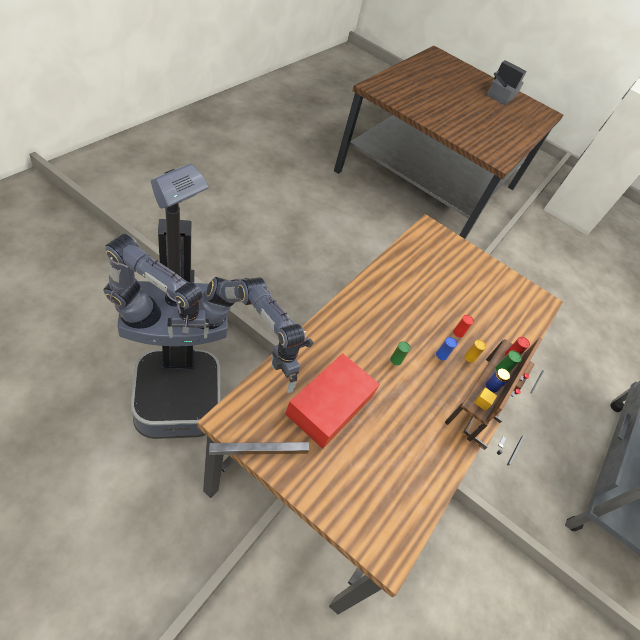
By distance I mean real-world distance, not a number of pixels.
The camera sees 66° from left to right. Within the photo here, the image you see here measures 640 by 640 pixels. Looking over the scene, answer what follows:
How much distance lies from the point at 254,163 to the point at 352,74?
7.722 ft

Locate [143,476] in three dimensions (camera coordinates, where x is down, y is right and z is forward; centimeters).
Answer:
(85.3, -96.2, 269.6)

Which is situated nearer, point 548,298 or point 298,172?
point 548,298

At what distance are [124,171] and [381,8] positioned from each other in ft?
13.609

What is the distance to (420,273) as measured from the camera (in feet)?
9.350

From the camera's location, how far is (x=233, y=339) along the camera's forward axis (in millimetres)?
3353

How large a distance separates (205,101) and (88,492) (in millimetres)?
3948

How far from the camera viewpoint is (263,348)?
132.27 inches

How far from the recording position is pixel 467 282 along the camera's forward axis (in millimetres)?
2887

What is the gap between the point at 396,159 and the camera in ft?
14.763

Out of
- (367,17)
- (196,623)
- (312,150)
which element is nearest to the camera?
(196,623)

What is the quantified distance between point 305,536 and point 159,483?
0.844 metres

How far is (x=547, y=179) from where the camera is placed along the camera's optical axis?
5.257 metres

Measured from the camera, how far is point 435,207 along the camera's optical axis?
186.65 inches

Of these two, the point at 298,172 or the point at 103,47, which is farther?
the point at 298,172

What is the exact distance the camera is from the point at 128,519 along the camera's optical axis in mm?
2552

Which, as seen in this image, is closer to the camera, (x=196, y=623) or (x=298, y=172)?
(x=196, y=623)

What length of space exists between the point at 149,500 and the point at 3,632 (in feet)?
2.571

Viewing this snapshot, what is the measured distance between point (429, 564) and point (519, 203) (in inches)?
147.98

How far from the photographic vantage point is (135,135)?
14.602 ft

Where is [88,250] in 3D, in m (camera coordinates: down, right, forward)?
(-0.499, -1.663, 3.553)

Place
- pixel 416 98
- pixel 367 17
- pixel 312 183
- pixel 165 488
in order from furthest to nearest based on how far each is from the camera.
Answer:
pixel 367 17 → pixel 312 183 → pixel 416 98 → pixel 165 488

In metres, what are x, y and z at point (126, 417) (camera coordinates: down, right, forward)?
(0.566, -1.124, 2.874)
